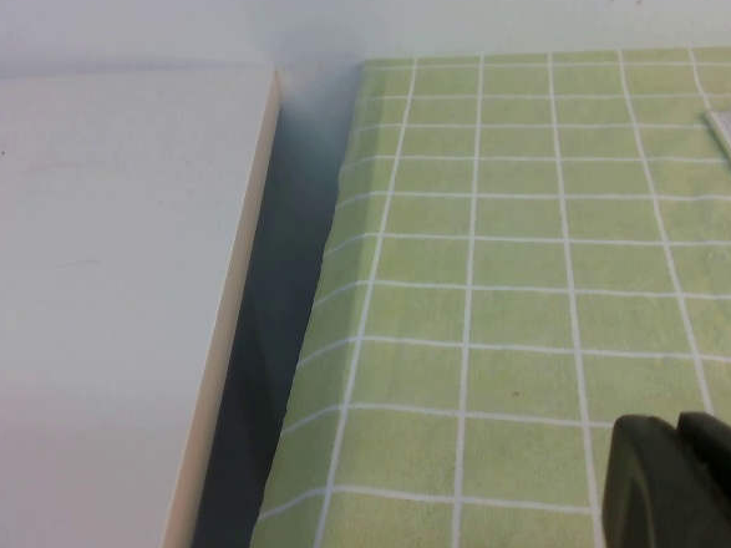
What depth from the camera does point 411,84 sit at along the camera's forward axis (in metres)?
0.531

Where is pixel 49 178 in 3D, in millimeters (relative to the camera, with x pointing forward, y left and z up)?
(472, 196, 59)

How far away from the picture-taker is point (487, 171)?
44.1 cm

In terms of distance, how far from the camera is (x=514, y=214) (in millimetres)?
406

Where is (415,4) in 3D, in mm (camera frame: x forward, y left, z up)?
(535, -35, 191)

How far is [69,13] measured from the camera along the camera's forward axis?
0.557 m

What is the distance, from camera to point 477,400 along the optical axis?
1.016ft

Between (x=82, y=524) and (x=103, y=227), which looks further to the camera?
(x=103, y=227)

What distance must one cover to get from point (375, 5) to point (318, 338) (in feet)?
0.952

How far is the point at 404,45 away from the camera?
555 millimetres

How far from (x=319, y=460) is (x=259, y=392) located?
1.758 ft

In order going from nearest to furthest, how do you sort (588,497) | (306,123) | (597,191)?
(588,497)
(597,191)
(306,123)

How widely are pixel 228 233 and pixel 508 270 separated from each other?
6.12 inches

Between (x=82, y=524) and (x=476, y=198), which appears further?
(x=476, y=198)

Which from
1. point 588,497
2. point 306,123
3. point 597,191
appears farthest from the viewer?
point 306,123

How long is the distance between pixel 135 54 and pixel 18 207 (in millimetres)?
182

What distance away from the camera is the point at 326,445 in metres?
0.299

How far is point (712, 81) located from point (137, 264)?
1.266 feet

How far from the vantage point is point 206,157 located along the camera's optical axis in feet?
1.584

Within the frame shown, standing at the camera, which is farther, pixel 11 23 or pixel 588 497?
pixel 11 23

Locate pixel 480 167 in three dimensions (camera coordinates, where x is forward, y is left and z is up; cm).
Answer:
(44.5, -6.8, 6.3)

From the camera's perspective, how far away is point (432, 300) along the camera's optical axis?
1.174ft

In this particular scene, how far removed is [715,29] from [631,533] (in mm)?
524
